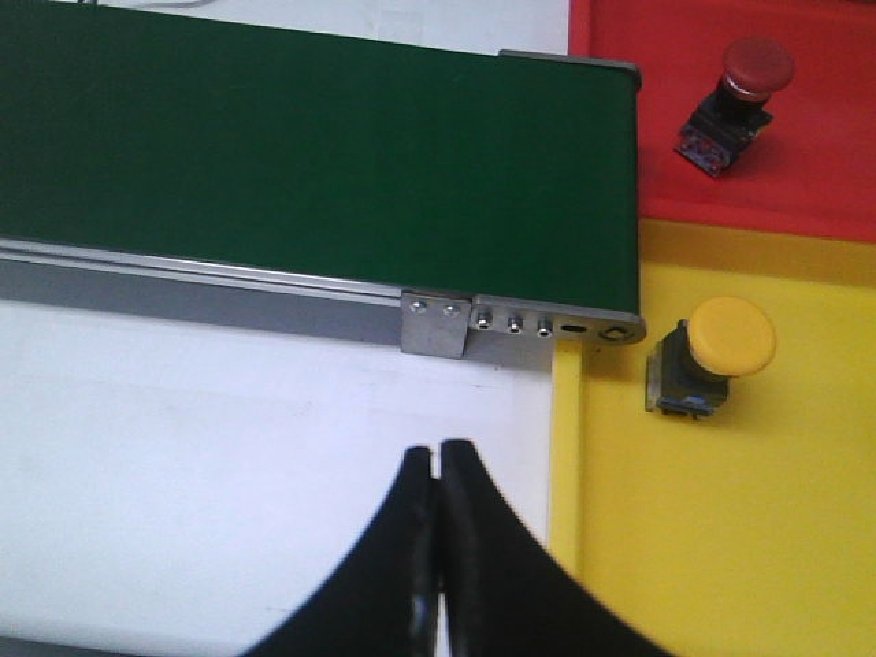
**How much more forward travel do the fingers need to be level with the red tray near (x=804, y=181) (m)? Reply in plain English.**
The remaining forward travel before the fingers are even with the red tray near (x=804, y=181) is 0.333m.

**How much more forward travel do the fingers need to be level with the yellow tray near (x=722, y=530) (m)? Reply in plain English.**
The remaining forward travel before the fingers are even with the yellow tray near (x=722, y=530) is 0.177m.

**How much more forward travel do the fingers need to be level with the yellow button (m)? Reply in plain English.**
The remaining forward travel before the fingers are even with the yellow button is 0.178m.

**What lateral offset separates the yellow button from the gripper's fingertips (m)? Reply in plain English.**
The lateral shift required before the jaws line up with the yellow button is 0.126m right.

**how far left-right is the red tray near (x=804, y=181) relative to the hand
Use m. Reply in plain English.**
The lateral shift required before the jaws line up with the red tray near (x=804, y=181) is 0.228m right.

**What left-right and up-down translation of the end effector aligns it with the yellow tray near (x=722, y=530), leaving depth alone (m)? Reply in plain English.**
Centering the claw on the yellow tray near (x=722, y=530) means moving it 0.137m right and 0.145m down.

